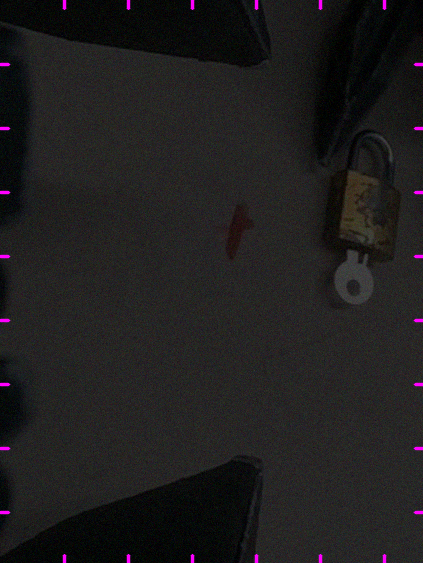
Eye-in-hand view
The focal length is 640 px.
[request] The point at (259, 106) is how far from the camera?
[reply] It's about 18.3 cm away.
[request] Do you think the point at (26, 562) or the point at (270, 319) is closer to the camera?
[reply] The point at (26, 562) is closer to the camera.
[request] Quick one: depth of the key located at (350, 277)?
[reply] Maybe 19.2 cm.
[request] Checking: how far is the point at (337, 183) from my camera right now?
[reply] I'd say 19.3 cm.
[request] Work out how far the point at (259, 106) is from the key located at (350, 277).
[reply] 5.7 cm or so.
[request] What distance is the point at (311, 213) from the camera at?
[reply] Roughly 18.9 cm.
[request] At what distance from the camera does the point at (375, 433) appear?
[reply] Roughly 19.2 cm from the viewpoint.
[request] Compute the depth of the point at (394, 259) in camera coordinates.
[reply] It's roughly 20.5 cm from the lens.
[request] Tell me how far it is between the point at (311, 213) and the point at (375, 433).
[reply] I'd say 6.7 cm.
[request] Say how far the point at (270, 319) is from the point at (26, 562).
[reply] Close to 10.5 cm.
